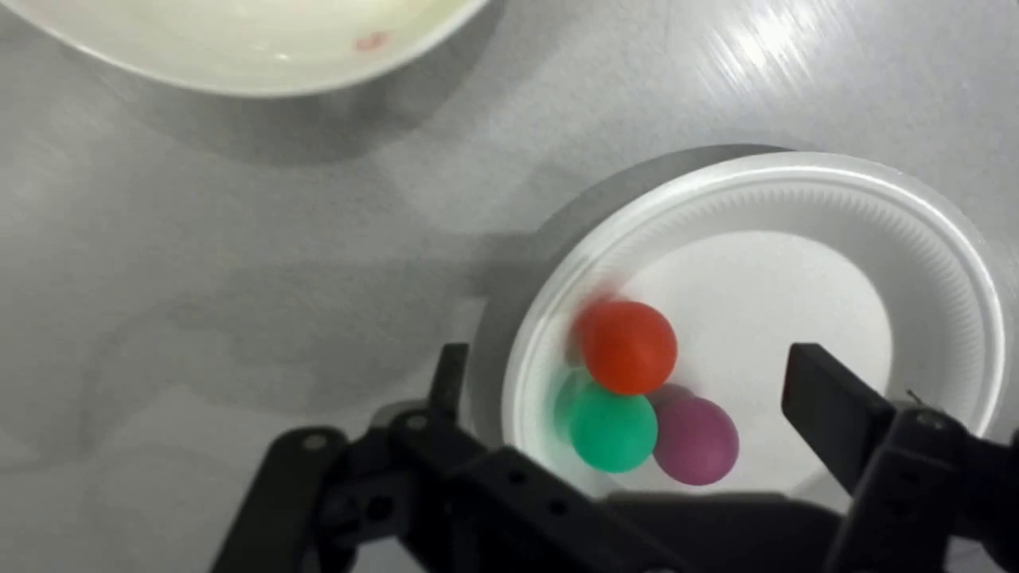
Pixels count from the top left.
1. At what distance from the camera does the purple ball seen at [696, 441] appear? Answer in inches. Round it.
The depth is 10 inches.
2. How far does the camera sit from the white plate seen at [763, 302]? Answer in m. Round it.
It's about 0.27 metres away.
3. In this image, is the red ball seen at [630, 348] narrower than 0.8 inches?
No.
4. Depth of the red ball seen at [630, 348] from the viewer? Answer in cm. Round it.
The red ball seen at [630, 348] sits about 23 centimetres away.
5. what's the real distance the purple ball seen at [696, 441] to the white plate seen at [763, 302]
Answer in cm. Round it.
My estimate is 7 centimetres.
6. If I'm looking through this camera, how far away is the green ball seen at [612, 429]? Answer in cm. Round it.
Estimated at 25 centimetres.
